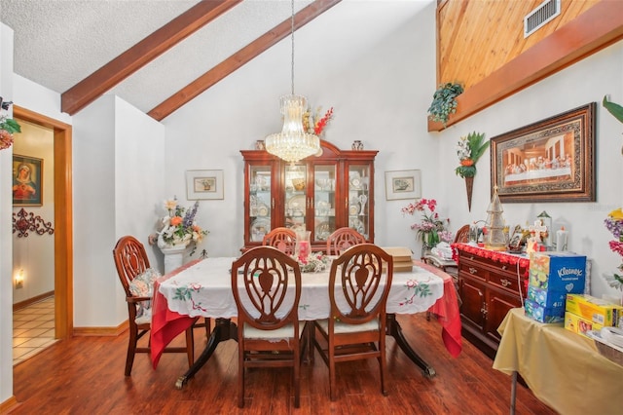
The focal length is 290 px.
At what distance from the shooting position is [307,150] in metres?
2.65

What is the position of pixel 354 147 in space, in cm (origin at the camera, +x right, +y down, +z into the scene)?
(58, -81, 398)

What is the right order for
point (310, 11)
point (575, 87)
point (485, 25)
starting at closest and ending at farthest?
point (575, 87) < point (485, 25) < point (310, 11)

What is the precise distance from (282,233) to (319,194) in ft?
3.04

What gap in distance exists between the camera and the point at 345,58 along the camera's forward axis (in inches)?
161

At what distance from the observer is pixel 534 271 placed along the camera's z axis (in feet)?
5.23

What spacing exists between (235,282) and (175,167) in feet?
9.47

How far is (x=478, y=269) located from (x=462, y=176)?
1231mm

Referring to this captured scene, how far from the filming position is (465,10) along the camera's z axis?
3.37 meters

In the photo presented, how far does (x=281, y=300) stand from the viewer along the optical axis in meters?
1.85

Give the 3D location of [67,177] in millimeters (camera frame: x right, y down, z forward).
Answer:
(-2351, -286, 2842)

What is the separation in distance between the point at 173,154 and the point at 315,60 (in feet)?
7.73

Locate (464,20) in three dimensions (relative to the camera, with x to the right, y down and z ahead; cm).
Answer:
(177, -215, 340)

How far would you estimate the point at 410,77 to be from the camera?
4148mm

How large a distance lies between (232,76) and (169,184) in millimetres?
1726

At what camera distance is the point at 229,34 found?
3309mm

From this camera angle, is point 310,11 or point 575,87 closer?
point 575,87

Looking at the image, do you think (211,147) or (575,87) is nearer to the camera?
(575,87)

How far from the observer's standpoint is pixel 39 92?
252 cm

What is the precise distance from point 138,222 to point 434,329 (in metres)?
3.42

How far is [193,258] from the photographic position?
162 inches

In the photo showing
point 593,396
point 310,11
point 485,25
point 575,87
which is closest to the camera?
point 593,396
